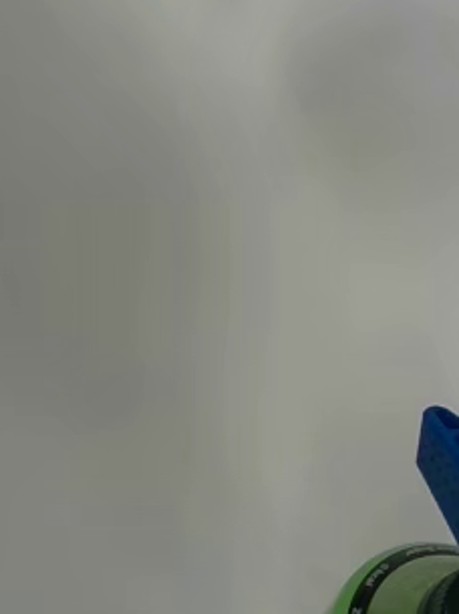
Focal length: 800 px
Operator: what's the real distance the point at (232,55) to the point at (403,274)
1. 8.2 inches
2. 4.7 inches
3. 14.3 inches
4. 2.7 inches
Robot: 1.
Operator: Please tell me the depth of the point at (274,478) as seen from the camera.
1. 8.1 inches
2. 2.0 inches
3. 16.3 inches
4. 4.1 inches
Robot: 3.
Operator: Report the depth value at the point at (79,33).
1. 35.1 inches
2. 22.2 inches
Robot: 2.
